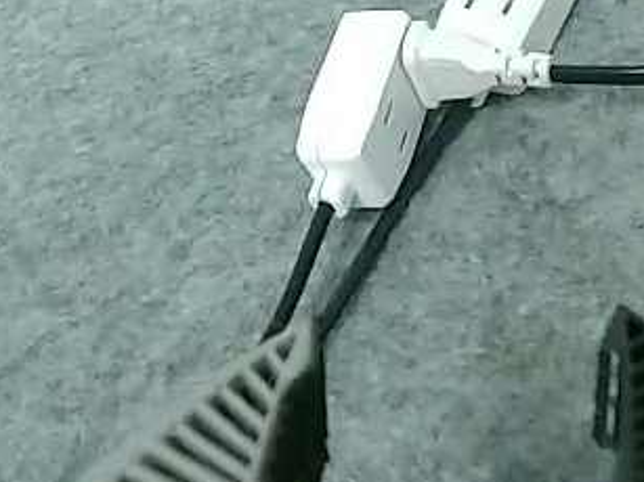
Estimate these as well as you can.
<question>What's the range from the camera to pixel (303, 382)?
Options: 5.2 cm | 11.2 cm</question>
<answer>11.2 cm</answer>
<question>How far does pixel (179, 292) lie from the point of view of this shot?
Options: 43.2 cm | 26.7 cm</question>
<answer>26.7 cm</answer>
<question>How far is pixel (303, 382) from pixel (288, 122)?
Options: 19.0 cm | 12.9 cm | 28.0 cm | 41.3 cm</question>
<answer>19.0 cm</answer>
<question>Pixel (548, 158) is how far from the camera?
Options: 48.1 cm | 24.9 cm</question>
<answer>24.9 cm</answer>
<question>Give an estimate of the distance between pixel (376, 149) and pixel (569, 470).
Options: 9.1 cm | 34.9 cm | 17.8 cm</question>
<answer>9.1 cm</answer>
